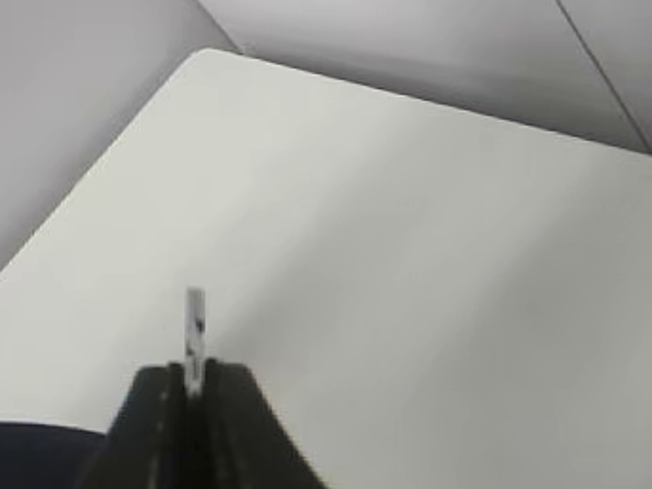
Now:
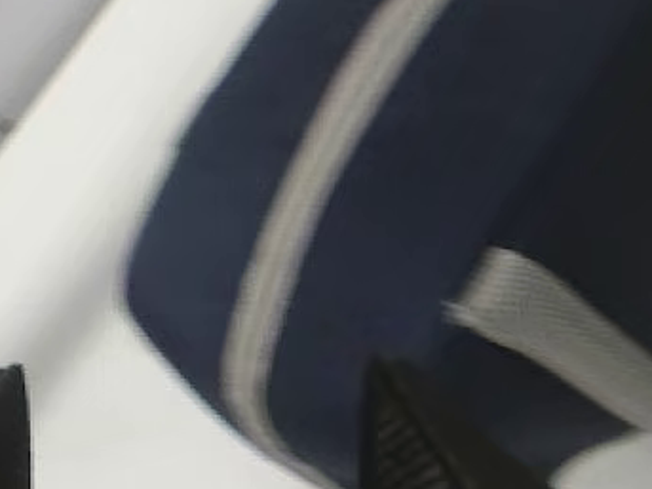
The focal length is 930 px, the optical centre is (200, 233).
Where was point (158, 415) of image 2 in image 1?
out of view
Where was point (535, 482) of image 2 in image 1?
on the gripper
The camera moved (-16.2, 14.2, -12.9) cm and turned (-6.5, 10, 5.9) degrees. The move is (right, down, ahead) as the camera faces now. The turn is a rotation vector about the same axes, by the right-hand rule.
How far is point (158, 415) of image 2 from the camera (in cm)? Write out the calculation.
Same point in image 1: out of view, so can't triangulate
Depth by eye ≈ 54.2 cm
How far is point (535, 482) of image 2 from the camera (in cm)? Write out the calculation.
Same point in image 1: it moves with the camera, so can't triangulate
Depth by eye ≈ 8.9 cm
